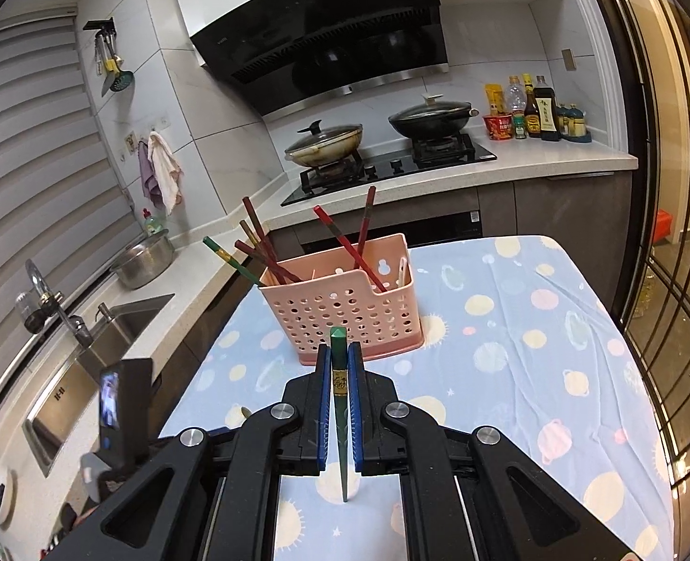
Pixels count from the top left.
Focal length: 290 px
Input: In this picture, how far from the camera is the surface at <568, 287>?
Output: About 0.366 metres.
Input: The surface at <547, 141> — depth?
Output: About 0.845 metres.
Input: Give me the range from the camera to the surface at <101, 323>.
Output: About 0.727 metres.
Input: The surface at <479, 432> and the surface at <162, 418>: which is further from the camera?
Output: The surface at <162, 418>, by depth.
Input: I'm trying to figure out if the surface at <529, 498> or the surface at <439, 257> is closer to the camera. Which?
Output: Looks like the surface at <529, 498>.
Input: What's the distance between the surface at <547, 141> and the surface at <529, 498>?
Output: Estimated: 1.245 metres.
Input: Give an estimate of the distance between the surface at <568, 287> and the surface at <162, 418>.
Output: roughly 0.770 metres
